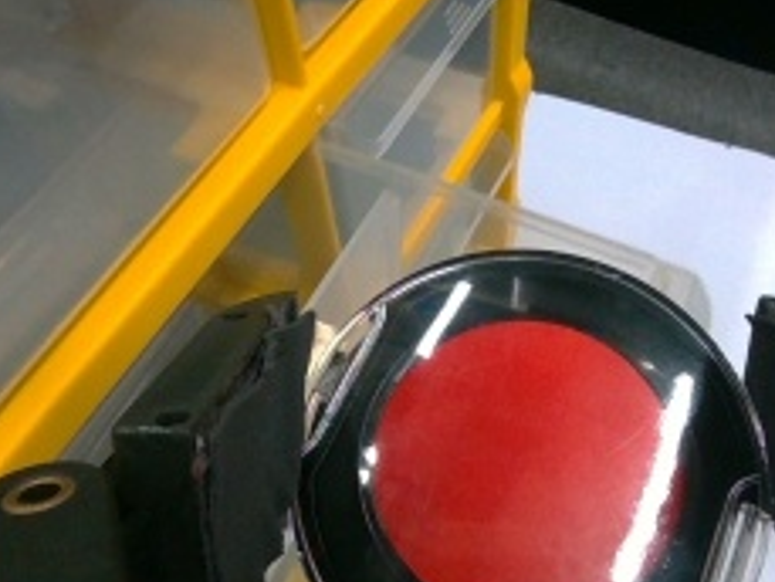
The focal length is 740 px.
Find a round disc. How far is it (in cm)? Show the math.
Position in the image: (529, 492)
Endpoints: (380, 423), (639, 512)
Apparent size = sqrt((639 - 380)^2 + (512 - 423)^2) = 274 px
Actual size ≈ 3.0 cm
Depth = focal length * actual size / apparent size = 740 * 3.0 / 274 = 8.1 cm
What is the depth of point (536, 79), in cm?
140.5
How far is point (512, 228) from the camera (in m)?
0.171
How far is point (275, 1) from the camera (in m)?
0.147
